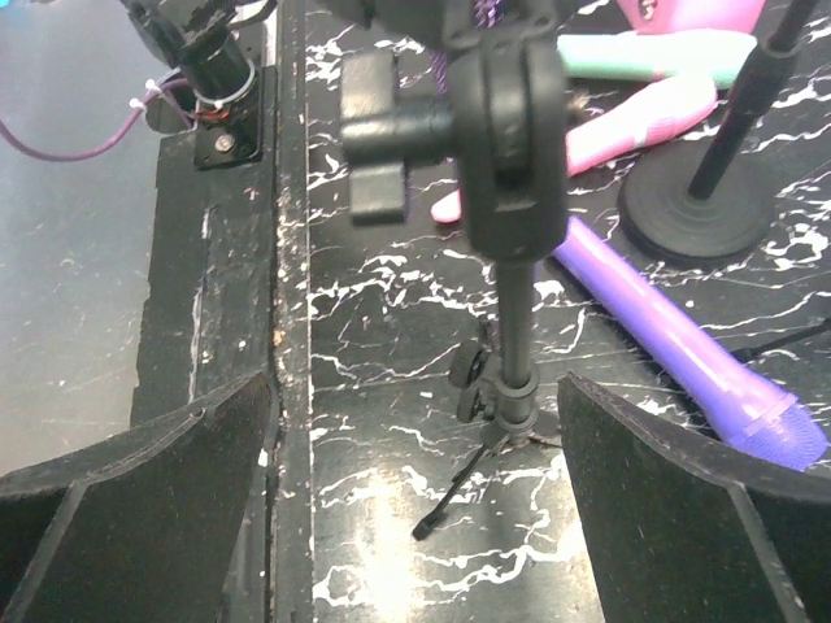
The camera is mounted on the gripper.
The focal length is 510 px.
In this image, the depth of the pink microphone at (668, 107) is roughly 15.2 in.
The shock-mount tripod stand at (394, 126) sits 3.4 in from the gripper's fingertips.
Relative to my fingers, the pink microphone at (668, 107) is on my right.
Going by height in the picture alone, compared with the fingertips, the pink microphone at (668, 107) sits higher.
